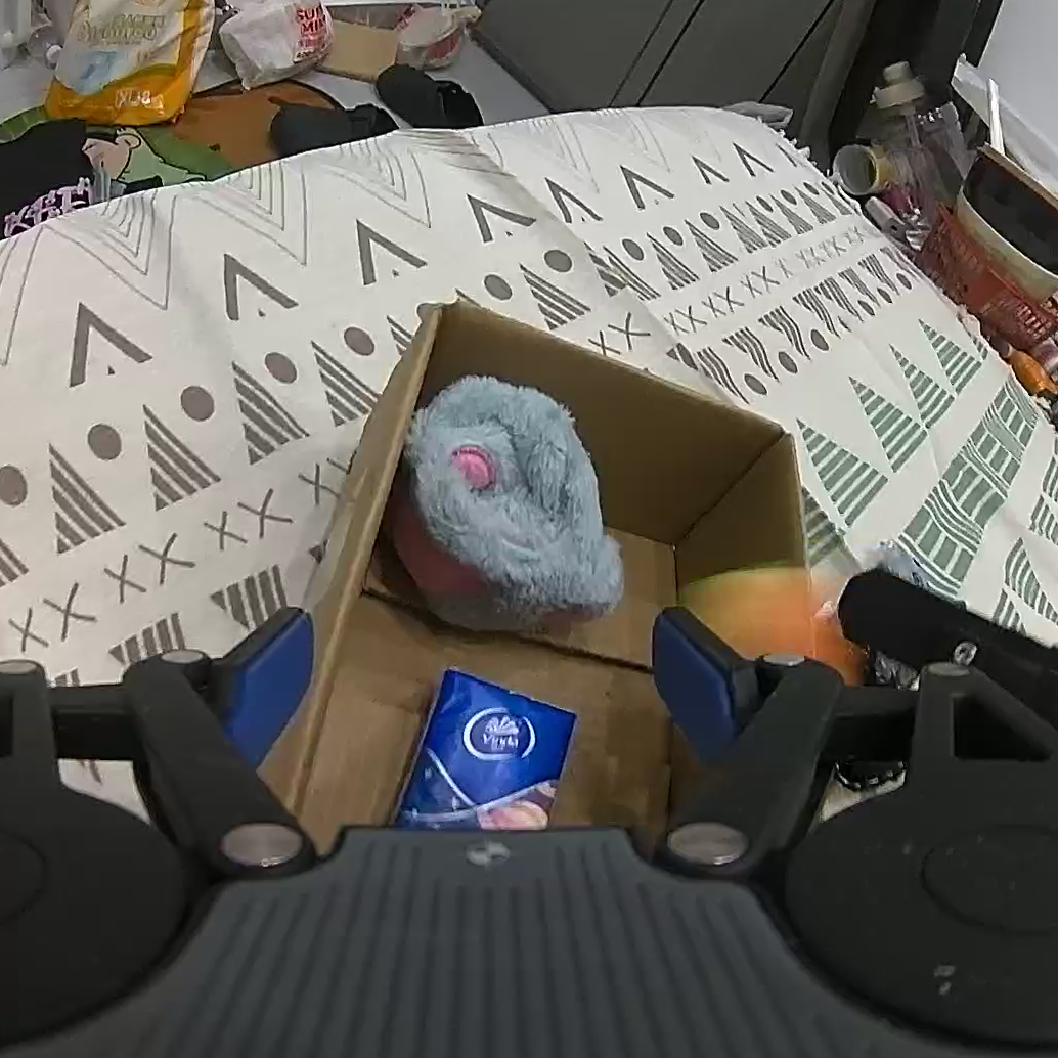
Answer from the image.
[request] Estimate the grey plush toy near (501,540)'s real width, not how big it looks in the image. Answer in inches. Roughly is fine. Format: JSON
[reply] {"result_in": 3}
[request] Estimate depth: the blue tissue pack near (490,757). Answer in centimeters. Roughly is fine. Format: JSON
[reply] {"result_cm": 23}
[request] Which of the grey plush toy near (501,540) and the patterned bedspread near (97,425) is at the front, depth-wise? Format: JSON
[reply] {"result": "grey plush toy"}
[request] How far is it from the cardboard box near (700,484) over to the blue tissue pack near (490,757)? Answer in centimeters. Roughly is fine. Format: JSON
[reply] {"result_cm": 15}
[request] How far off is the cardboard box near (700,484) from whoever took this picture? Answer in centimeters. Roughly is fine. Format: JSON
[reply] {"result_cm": 32}
